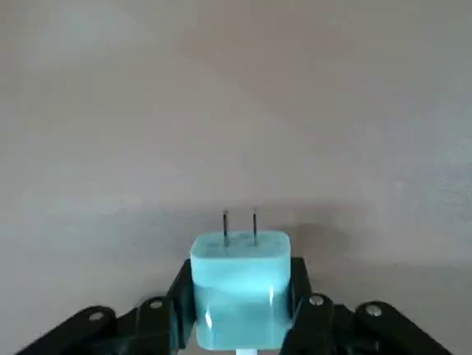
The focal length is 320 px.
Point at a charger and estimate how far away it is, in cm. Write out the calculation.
Position in the image: (240, 268)
Edge pixels: (193, 280), (289, 280)
Apparent size = 289 - 193 = 96 px
Physical size: about 3.8 cm
Depth = focal length * physical size / apparent size = 320 * 3.8 / 96 = 12.7 cm
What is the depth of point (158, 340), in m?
0.083
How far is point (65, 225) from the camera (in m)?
0.214
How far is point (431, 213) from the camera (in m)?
0.168
